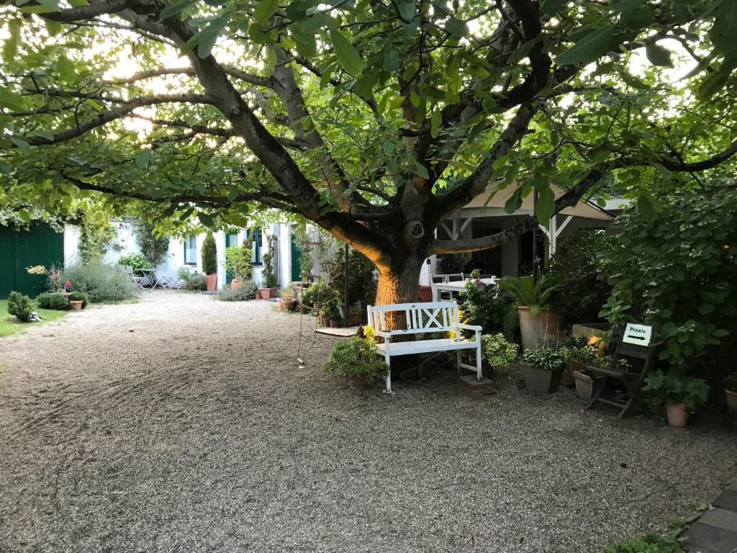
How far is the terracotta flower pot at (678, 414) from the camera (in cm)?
417.2
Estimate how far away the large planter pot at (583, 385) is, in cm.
496.9
